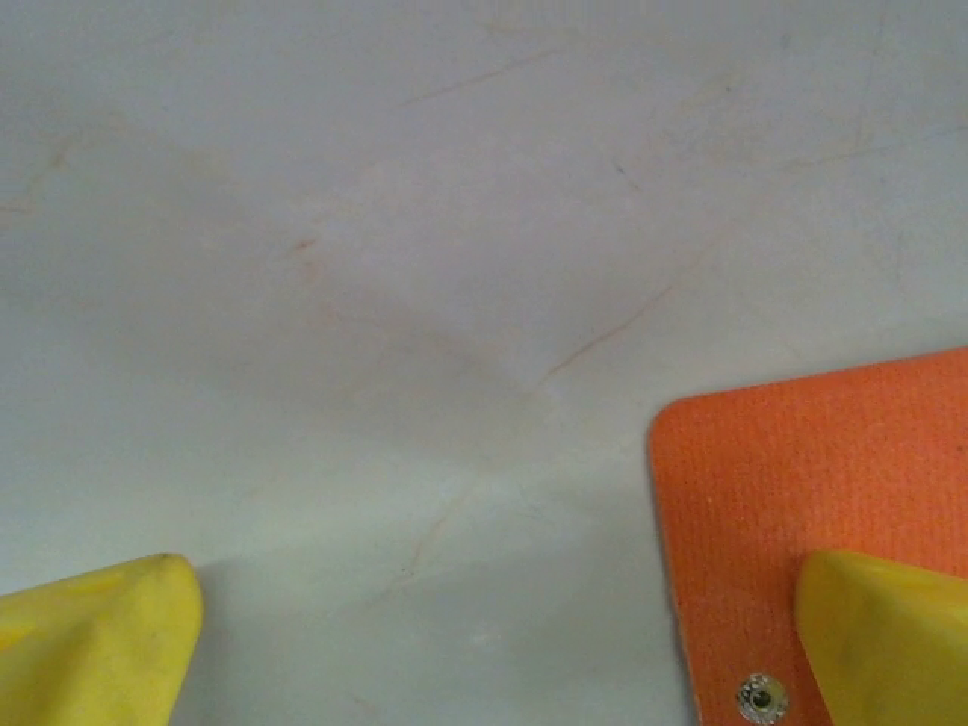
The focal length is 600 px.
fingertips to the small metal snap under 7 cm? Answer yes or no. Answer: yes
